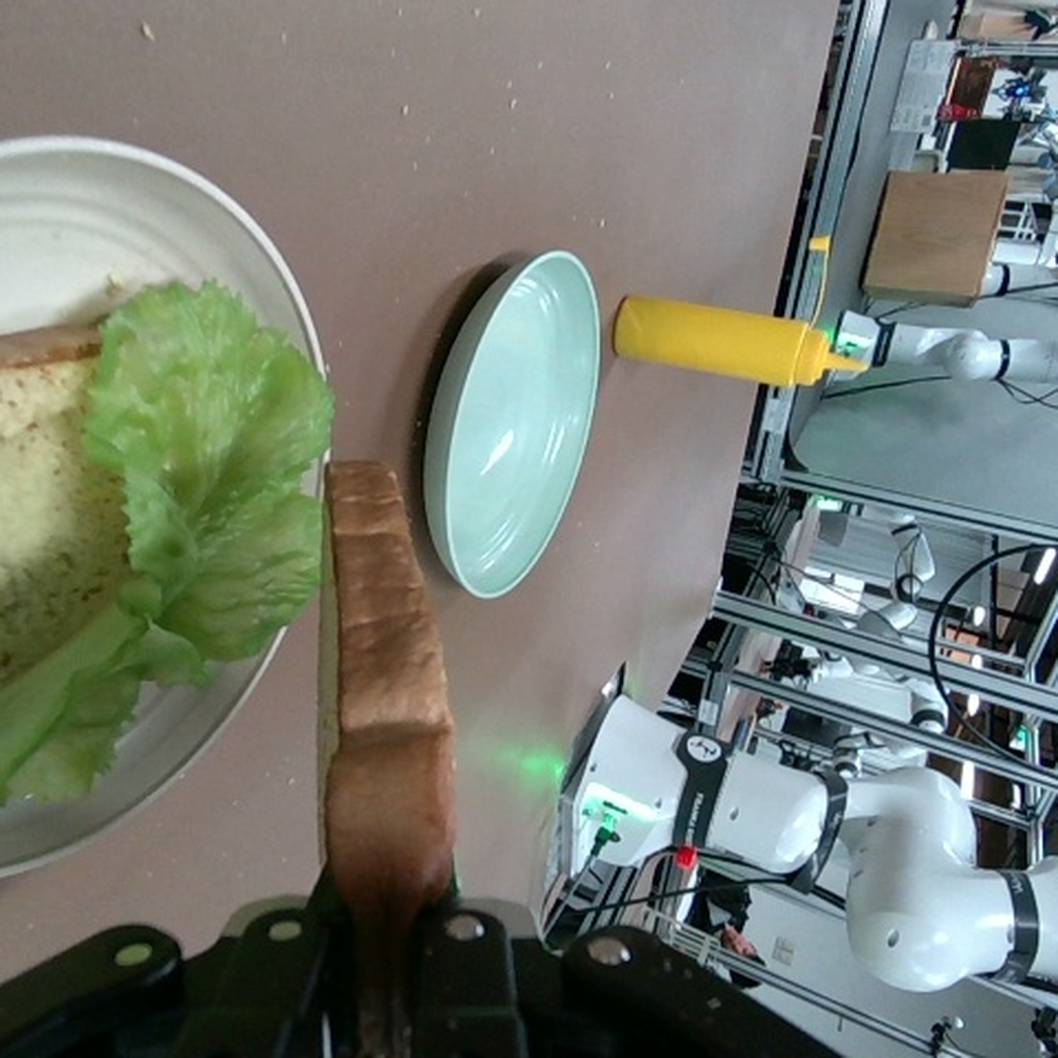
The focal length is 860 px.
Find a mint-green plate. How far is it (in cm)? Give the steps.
Pixel: (512, 413)
Edges: (476, 593), (543, 253)
Apparent size = sqrt((543 - 476)^2 + (593 - 253)^2) = 347 px
Actual size ≈ 19.6 cm
Distance = focal length * actual size / apparent size = 860 * 19.6 / 347 = 48.6 cm
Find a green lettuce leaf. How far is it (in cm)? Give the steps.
Pixel: (208, 408)
Edges: (50, 799), (269, 329)
Apparent size = sqrt((269 - 50)^2 + (799 - 329)^2) = 519 px
Actual size ≈ 15.4 cm
Distance = focal length * actual size / apparent size = 860 * 15.4 / 519 = 25.5 cm
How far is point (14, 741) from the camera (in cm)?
22.2
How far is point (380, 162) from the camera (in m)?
0.351
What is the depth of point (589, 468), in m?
0.721
